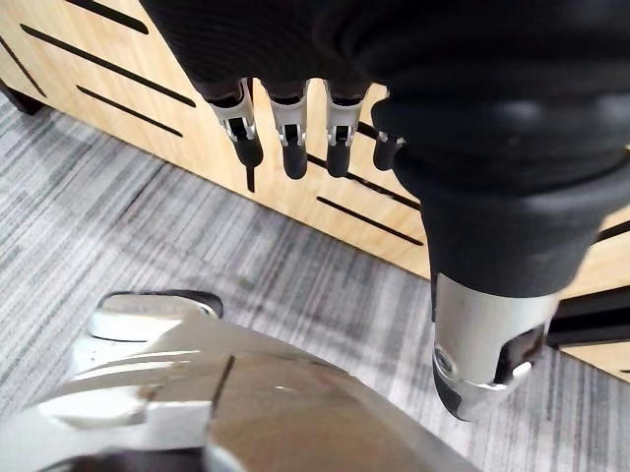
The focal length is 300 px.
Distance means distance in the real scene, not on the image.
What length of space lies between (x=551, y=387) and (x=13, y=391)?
3.505 feet

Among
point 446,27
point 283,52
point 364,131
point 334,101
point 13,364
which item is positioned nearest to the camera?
point 446,27

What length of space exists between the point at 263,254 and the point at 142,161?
0.359 meters

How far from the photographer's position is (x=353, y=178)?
46.3 cm

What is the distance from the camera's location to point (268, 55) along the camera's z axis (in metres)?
0.077

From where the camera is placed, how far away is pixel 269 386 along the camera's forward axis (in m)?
0.174

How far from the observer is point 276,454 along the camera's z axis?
126 millimetres

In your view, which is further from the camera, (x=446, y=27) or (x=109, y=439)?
(x=109, y=439)

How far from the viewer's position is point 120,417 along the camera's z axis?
15.7cm

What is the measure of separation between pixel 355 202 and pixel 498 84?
1.574 ft

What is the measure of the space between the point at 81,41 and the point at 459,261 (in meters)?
0.573

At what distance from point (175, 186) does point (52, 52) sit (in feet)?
0.970

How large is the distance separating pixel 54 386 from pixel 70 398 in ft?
1.571

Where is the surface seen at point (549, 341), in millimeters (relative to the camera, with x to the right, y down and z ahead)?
(514, 220, 677)

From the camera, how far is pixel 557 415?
65.8 cm

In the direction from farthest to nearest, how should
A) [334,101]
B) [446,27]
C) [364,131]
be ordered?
[364,131] > [334,101] > [446,27]

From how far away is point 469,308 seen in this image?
0.275ft

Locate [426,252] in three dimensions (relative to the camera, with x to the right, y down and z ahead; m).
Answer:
(0.198, 0.014, 0.570)

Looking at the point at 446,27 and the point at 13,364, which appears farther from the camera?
the point at 13,364

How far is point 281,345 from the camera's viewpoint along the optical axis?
0.853ft

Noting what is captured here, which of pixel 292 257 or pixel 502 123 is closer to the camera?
pixel 502 123

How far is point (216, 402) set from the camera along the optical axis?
15.7cm

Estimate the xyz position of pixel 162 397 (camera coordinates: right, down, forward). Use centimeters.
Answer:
(-8.9, 8.5, 16.6)
